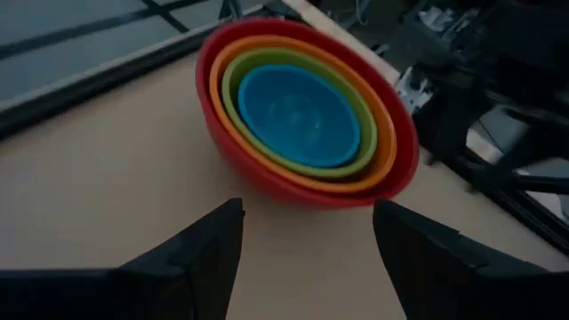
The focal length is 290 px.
Query: what depth is the spot at pixel (74, 58) at
Result: 132.8 cm
Query: what depth is the spot at pixel (371, 254) at
Result: 36.5 cm
Query: Is the spot at pixel (243, 281) or the spot at pixel (316, 145) the nearer one?
Result: the spot at pixel (243, 281)
Query: Where along the depth axis is the spot at pixel (128, 127), counting from the camera?
Result: 33.2 cm
Query: Which has the lower depth value, the spot at pixel (514, 162) or the spot at pixel (54, 97)?
Result: the spot at pixel (514, 162)
